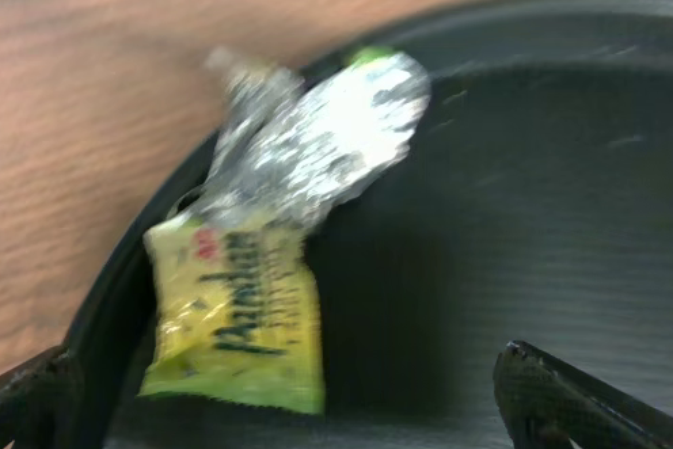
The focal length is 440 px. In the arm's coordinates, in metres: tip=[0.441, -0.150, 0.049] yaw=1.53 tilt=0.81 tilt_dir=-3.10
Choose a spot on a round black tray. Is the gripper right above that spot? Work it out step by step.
Round black tray: at (532, 236)
Spot straight below the gripper: (296, 369)
Offset right in the picture ≈ 0.080 m
Offset up in the picture ≈ 0.044 m
Picture right, in the arm's axes = (cos(yaw), sin(yaw)) = (cos(1.53), sin(1.53)) = (0.041, 0.999)
Picture up, in the arm's axes = (-sin(yaw), cos(yaw)) = (-0.999, 0.041)
Move = offset right · picture right + offset up · picture up = 0.080 · (0.041, 0.999) + 0.044 · (-0.999, 0.041) = (-0.041, 0.082) m
New position = tip + move = (0.441, -0.150) + (-0.041, 0.082) = (0.400, -0.068) m
Distance to move = √((-0.041)² + 0.082²) = 0.092 m
Lined up (within 0.02 m)? 0.092 ≥ 0.02, so no
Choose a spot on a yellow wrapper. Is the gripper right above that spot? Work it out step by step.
Yellow wrapper: at (236, 285)
Spot straight below the gripper: (296, 369)
Offset right in the picture ≈ -0.018 m
Offset up in the picture ≈ 0.024 m
Picture right, in the arm's axes = (cos(yaw), sin(yaw)) = (cos(1.53), sin(1.53)) = (0.041, 0.999)
Picture up, in the arm's axes = (-sin(yaw), cos(yaw)) = (-0.999, 0.041)
Move = offset right · picture right + offset up · picture up = -0.018 · (0.041, 0.999) + 0.024 · (-0.999, 0.041) = (-0.025, -0.017) m
New position = tip + move = (0.441, -0.150) + (-0.025, -0.017) = (0.416, -0.167) m
Distance to move = √((-0.025)² + (-0.017)²) = 0.030 m
Lined up (within 0.02 m)? 0.030 ≥ 0.02, so no
